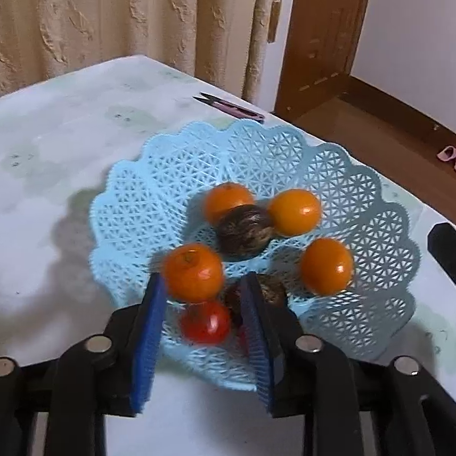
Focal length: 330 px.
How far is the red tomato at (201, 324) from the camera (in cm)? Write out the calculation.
True span ≈ 2.9 cm
Edges: (179, 330), (231, 318)
Apparent span = sqrt((231 - 179)^2 + (330 - 318)^2) = 53 px
Depth = focal length * true span / apparent span = 330 * 2.9 / 53 = 18.1 cm
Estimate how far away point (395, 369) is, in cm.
6.3
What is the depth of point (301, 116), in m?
1.94
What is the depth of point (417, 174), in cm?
166.5
